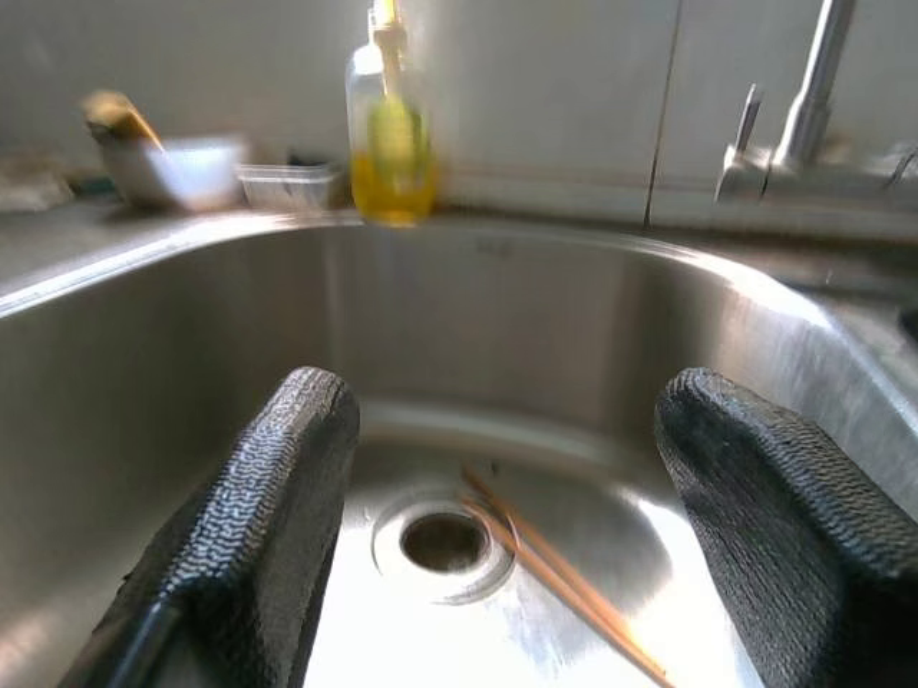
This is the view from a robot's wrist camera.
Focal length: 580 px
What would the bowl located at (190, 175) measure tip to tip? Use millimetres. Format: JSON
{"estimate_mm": 105}
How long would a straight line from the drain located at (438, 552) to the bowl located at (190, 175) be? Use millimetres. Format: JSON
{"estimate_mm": 361}
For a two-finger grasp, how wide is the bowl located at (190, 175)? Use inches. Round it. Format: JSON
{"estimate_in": 2}
